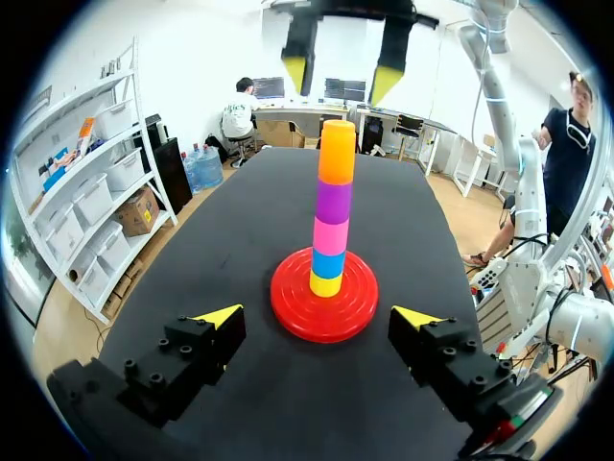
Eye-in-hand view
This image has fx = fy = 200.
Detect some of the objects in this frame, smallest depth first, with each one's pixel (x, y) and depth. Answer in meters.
orange cup: [336, 161], 0.166 m
red round plate: [311, 317], 0.264 m
brown cardboard box: [275, 133], 1.670 m
office chair: [405, 127], 1.950 m
computer monitor: [337, 88], 2.261 m
computer monitor: [264, 87], 2.345 m

